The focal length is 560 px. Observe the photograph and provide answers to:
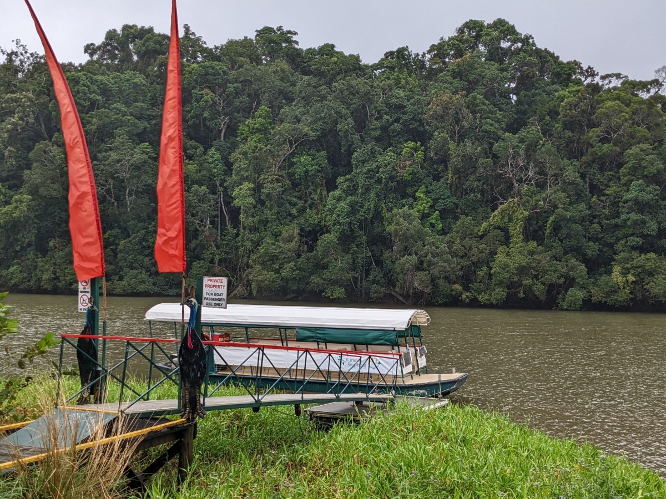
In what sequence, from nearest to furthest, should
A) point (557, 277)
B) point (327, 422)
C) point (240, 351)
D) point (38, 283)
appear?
point (327, 422) < point (240, 351) < point (557, 277) < point (38, 283)

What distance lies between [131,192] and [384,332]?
37826mm

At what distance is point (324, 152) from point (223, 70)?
45.4ft

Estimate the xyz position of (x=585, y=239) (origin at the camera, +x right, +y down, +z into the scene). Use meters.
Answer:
(18.32, -0.70, 40.31)

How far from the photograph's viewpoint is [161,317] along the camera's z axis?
48.8 ft

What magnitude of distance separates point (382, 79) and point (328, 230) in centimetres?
1489

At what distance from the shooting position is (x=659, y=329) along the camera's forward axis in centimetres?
2798

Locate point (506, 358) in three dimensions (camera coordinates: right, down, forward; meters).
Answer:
(6.31, 3.97, 20.23)

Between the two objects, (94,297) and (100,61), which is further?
(100,61)

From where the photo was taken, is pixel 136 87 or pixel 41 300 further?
pixel 136 87

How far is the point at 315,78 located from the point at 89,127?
65.8 feet

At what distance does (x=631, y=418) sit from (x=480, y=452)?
27.2ft

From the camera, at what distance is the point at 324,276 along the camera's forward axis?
42125mm

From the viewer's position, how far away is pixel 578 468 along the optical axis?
6379 mm

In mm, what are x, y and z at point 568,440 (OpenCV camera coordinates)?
(3981, 3231, 9398)

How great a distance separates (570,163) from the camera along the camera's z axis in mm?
42062

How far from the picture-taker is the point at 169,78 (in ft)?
23.1

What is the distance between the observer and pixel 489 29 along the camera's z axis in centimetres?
5188

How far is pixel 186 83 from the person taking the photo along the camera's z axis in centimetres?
5159

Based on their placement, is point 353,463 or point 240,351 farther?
point 240,351

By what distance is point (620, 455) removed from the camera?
1043 cm

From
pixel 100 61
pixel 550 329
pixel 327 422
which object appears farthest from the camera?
pixel 100 61

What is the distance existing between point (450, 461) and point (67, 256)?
4410cm
